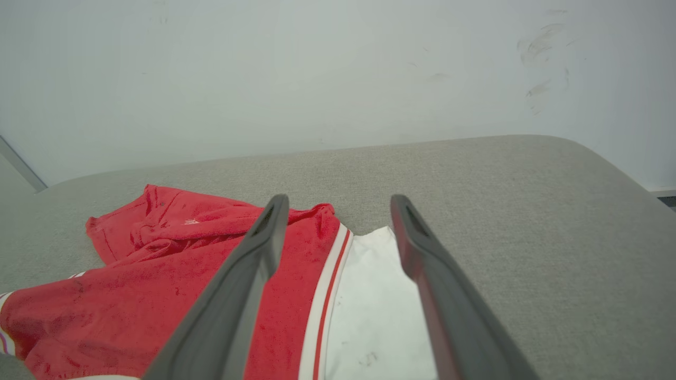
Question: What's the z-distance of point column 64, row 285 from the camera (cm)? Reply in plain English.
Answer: The camera sees point column 64, row 285 at a depth of 22.4 cm.

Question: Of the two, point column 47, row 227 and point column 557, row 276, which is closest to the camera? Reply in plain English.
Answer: Of point column 557, row 276 and point column 47, row 227, the one nearer the lens is point column 557, row 276.

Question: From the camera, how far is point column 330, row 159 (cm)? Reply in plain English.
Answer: Point column 330, row 159 is at a depth of 44.1 cm.

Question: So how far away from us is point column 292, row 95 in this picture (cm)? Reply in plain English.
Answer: The distance between the lens and point column 292, row 95 is 58.0 cm.

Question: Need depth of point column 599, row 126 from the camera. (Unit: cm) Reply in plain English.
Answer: Point column 599, row 126 appears at a camera distance of 55.5 cm.

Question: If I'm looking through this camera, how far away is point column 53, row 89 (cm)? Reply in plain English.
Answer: The camera depth at point column 53, row 89 is 61.4 cm.

